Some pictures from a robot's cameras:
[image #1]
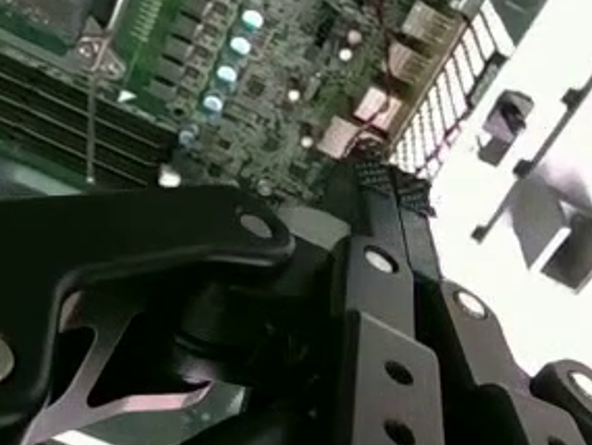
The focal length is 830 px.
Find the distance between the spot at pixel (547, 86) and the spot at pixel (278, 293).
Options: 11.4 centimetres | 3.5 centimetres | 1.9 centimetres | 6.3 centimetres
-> 11.4 centimetres
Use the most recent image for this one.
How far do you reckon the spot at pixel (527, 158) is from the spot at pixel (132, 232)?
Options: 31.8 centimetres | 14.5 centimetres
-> 31.8 centimetres
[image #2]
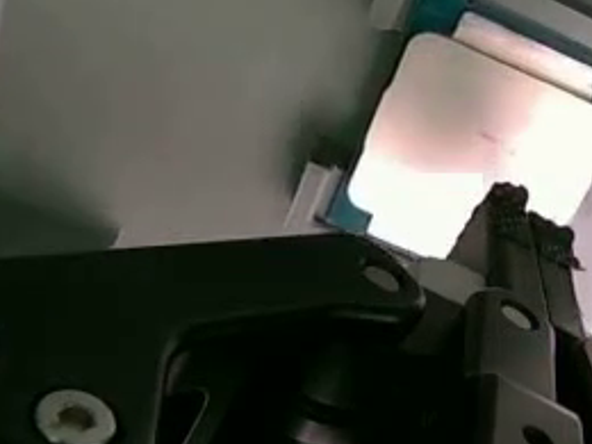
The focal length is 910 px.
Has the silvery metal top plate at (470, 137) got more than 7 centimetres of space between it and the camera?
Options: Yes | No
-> Yes
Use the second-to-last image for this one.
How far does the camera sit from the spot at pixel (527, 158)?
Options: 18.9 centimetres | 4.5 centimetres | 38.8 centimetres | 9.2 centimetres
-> 38.8 centimetres
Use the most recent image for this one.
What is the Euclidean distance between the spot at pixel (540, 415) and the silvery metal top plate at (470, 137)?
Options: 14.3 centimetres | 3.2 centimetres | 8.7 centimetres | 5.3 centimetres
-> 8.7 centimetres
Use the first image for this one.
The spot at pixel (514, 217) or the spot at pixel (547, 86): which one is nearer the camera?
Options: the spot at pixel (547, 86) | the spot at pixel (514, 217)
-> the spot at pixel (547, 86)
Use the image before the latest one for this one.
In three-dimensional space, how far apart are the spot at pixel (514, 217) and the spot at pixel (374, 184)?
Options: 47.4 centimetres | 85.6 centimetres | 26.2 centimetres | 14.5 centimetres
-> 26.2 centimetres
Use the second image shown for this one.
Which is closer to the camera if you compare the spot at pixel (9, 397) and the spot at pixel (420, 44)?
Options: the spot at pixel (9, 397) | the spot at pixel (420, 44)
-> the spot at pixel (9, 397)
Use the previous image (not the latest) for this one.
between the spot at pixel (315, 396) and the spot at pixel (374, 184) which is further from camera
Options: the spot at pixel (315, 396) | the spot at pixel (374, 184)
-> the spot at pixel (374, 184)
